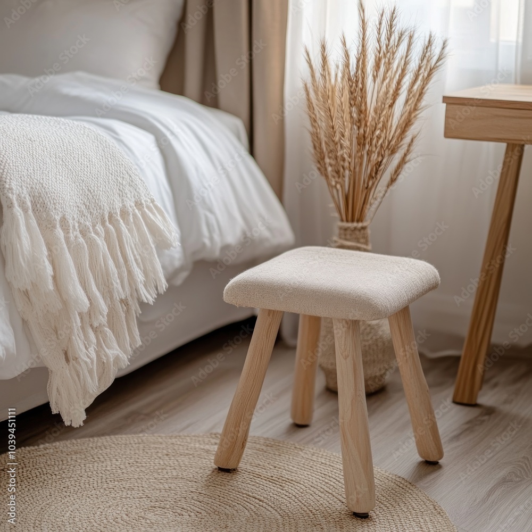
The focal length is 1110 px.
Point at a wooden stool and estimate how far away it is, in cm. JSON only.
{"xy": [346, 307], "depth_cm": 194.2}
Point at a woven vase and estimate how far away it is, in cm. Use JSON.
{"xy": [369, 330], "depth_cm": 245.6}
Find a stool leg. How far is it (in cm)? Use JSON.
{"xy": [353, 418], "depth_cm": 198.0}
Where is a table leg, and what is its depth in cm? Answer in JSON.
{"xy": [489, 282], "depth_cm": 244.4}
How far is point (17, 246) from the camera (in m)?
2.026
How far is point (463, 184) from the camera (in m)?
2.697
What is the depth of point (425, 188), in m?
2.745
